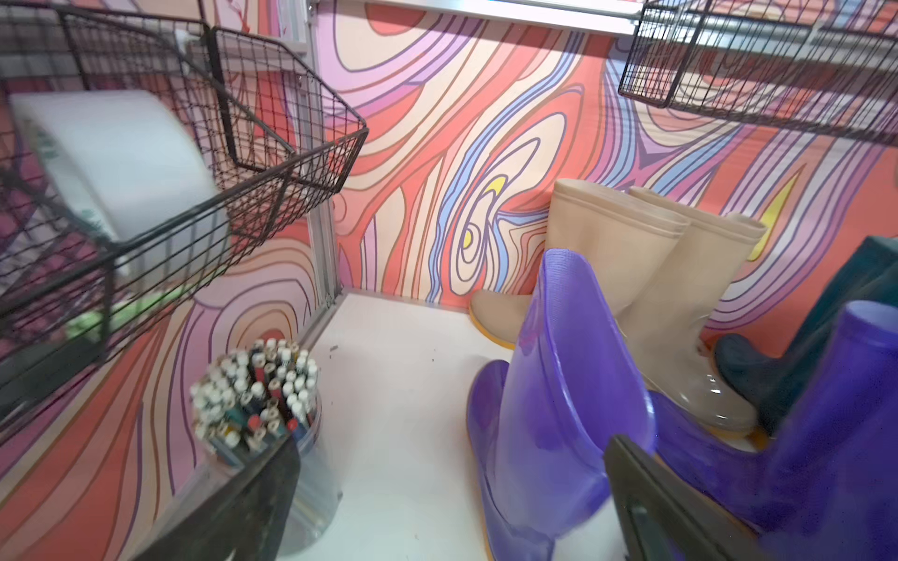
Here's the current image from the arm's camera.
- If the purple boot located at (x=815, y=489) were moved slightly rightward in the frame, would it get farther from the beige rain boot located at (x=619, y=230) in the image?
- yes
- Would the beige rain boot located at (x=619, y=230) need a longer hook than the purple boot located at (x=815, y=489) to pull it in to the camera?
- yes
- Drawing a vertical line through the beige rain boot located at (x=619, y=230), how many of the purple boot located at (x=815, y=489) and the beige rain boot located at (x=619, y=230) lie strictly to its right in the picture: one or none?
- one
